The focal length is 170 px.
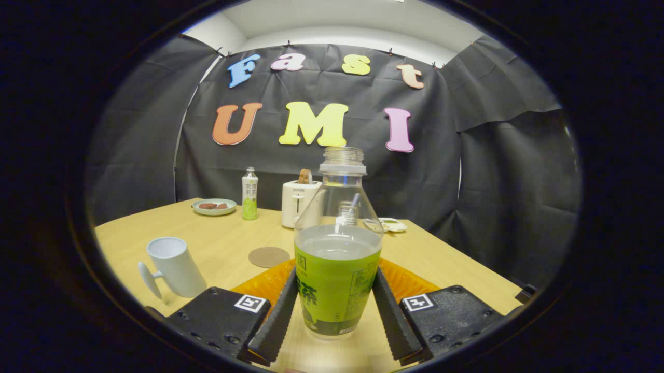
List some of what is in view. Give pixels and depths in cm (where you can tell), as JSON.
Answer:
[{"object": "green label", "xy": [337, 259], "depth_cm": 8.2}, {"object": "white handled cup", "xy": [174, 267]}, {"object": "round brown coaster", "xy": [268, 256], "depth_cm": 31.6}, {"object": "pale wooden worktop", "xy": [218, 243], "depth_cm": 31.6}]

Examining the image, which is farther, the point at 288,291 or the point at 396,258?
the point at 396,258

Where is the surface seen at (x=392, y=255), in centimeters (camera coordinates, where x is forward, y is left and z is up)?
(37.6, -14.1, -18.9)

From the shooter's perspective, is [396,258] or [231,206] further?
[231,206]

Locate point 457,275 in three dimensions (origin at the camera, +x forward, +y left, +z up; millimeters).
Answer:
(234, -258, -211)

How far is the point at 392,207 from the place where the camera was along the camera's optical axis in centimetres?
84.1

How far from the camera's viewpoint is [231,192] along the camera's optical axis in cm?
77.2

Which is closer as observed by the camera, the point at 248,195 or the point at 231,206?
the point at 248,195

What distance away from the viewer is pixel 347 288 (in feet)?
0.279

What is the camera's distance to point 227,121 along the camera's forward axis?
75.3 cm

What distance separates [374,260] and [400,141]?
86.4cm

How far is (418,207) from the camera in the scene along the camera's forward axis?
837 millimetres

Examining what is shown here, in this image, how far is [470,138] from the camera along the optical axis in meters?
0.686

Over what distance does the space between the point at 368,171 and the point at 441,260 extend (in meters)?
0.597

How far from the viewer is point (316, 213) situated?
94 mm

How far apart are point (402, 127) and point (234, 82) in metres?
1.163

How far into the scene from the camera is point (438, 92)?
79.4 cm

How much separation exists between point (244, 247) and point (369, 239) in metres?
0.368
